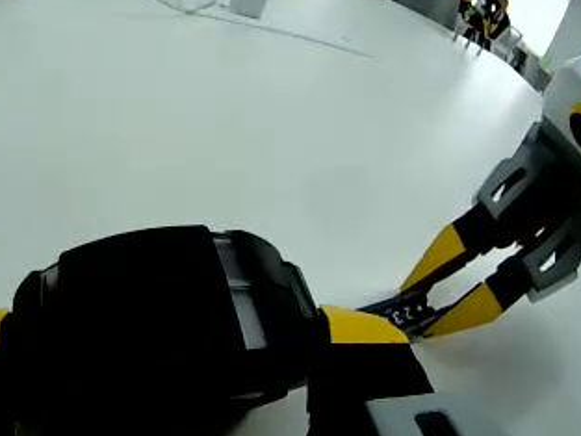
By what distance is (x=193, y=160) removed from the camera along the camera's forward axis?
0.797 feet

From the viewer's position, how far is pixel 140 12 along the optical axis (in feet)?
1.167

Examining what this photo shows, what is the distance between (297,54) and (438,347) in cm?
36.0

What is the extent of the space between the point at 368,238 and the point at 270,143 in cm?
10.1

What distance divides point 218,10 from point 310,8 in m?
0.271

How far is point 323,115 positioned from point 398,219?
12.5 centimetres

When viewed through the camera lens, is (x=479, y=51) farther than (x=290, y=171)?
Yes

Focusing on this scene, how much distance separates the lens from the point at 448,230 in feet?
0.747

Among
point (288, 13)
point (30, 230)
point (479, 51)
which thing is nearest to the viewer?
point (30, 230)

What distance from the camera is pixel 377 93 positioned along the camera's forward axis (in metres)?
0.471

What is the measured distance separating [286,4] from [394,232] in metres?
0.484

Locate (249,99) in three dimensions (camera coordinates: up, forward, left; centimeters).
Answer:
(10.0, 32.2, 3.3)

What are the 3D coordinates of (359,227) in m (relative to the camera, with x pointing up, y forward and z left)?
(-0.008, 0.274, -0.048)

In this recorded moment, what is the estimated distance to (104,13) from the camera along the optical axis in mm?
322

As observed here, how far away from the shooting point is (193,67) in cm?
31.8

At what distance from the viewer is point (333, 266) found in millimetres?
238

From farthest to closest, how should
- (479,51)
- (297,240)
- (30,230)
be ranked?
(479,51) → (297,240) → (30,230)

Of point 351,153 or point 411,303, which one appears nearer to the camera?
point 411,303

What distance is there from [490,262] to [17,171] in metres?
0.373

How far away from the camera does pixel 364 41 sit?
0.631 m

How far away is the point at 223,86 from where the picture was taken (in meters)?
0.318

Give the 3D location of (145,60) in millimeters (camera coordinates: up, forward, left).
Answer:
(132, 295, 119)

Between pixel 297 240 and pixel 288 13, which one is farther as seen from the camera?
pixel 288 13
